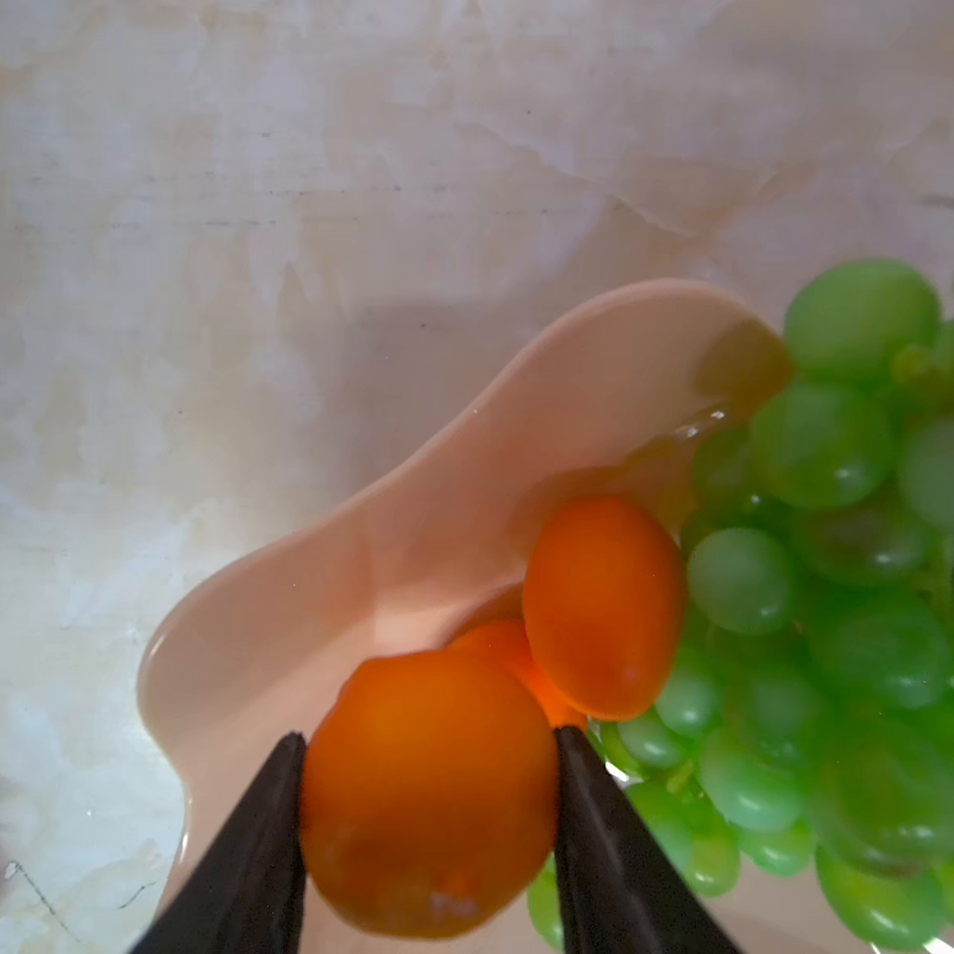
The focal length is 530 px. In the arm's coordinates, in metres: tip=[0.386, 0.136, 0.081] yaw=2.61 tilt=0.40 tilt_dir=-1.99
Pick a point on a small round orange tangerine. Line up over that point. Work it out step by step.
Small round orange tangerine: pixel (428, 793)
Spot straight below the gripper: (437, 766)
Offset right in the image: about -0.001 m
Offset up in the image: about 0.009 m (as if seen from straight overhead; perspective puts the point's pixel below the landing spot)
Image right, in the arm's axes = (cos(yaw), sin(yaw)) = (cos(2.61), sin(2.61)) = (-0.862, 0.507)
Image up, in the arm's axes = (-sin(yaw), cos(yaw)) = (-0.507, -0.862)
Move = offset right * image right + offset up * image up = -0.001 * (-0.862, 0.507) + 0.009 * (-0.507, -0.862) = (-0.004, -0.008) m
New position = tip + move = (0.386, 0.136) + (-0.004, -0.008) = (0.382, 0.128) m
Distance to move = sqrt((-0.004)^2 + (-0.008)^2) = 0.009 m
Already lined up (within 0.02 m)? 0.009 < 0.02, so yes
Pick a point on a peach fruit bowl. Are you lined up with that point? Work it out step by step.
Peach fruit bowl: pixel (258, 680)
Spot straight below the gripper: (437, 766)
Offset right in the image: about -0.043 m
Offset up in the image: about 0.002 m
Image right, in the arm's axes = (cos(yaw), sin(yaw)) = (cos(2.61), sin(2.61)) = (-0.862, 0.507)
Image up, in the arm's axes = (-sin(yaw), cos(yaw)) = (-0.507, -0.862)
Move = offset right * image right + offset up * image up = -0.043 * (-0.862, 0.507) + 0.002 * (-0.507, -0.862) = (0.036, -0.024) m
New position = tip + move = (0.386, 0.136) + (0.036, -0.024) = (0.422, 0.112) m
Distance to move = sqrt(0.036^2 + (-0.024)^2) = 0.043 m
Lined up (within 0.02 m)? 0.043 >= 0.02, so no
